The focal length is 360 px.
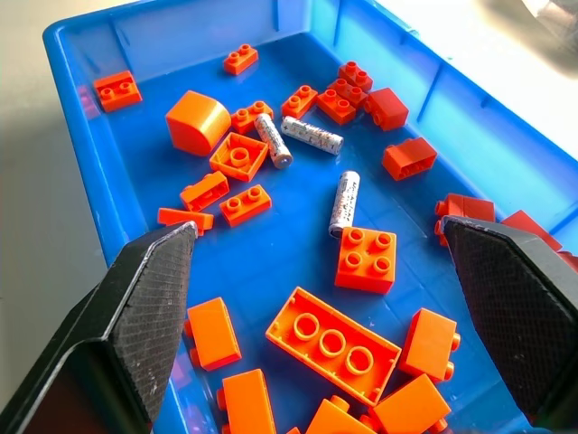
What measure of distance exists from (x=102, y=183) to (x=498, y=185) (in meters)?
0.22

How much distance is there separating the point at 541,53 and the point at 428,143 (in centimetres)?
18.6

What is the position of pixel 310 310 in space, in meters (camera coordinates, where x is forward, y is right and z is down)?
(0.177, 0.013, 0.047)

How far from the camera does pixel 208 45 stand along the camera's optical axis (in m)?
0.29

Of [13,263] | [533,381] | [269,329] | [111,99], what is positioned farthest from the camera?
[111,99]

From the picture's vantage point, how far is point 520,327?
0.220 feet

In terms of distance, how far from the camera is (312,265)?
0.672 ft

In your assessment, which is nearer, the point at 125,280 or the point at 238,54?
the point at 125,280

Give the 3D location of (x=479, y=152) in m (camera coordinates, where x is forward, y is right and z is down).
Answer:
(0.219, 0.120, -0.040)

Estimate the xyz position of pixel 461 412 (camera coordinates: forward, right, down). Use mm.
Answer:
(158, 79, 88)

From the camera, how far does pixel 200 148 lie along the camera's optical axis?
0.782 feet

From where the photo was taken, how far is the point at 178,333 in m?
0.08

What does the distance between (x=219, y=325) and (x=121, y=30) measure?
8.68 inches

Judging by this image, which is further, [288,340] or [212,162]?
[212,162]

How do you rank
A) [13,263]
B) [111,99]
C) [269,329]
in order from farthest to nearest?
[111,99] → [13,263] → [269,329]

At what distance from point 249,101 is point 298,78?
47 millimetres

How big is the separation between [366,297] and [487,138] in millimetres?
120

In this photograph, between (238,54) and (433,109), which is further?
(238,54)

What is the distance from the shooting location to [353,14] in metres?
0.27

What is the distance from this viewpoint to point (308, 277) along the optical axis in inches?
7.91

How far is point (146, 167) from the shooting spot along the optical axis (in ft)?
0.79

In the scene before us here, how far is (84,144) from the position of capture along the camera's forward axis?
185mm

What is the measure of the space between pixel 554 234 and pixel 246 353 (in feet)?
0.57
